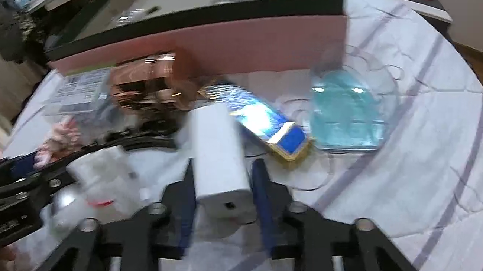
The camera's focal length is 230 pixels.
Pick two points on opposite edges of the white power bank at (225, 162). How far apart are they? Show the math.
Physical span ≈ 2.2 cm
Edges: (192, 168), (244, 159)
Span in pixels = √((244 − 192)² + (168 − 159)²) = 53 px
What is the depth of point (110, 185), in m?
0.102
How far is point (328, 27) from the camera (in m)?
0.130
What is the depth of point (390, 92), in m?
0.131
